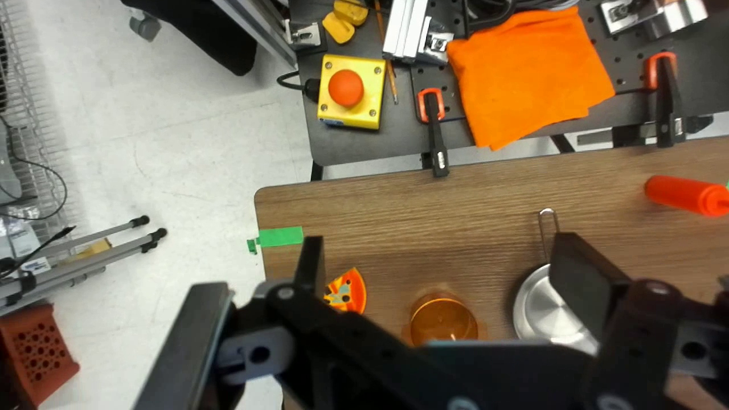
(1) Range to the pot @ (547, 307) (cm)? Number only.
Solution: 54.4
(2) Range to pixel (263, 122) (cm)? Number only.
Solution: 124.0
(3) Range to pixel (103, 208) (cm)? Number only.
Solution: 130.7
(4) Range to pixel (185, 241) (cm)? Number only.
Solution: 130.5
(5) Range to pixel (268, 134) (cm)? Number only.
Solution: 124.4
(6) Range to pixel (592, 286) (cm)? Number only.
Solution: 13.3
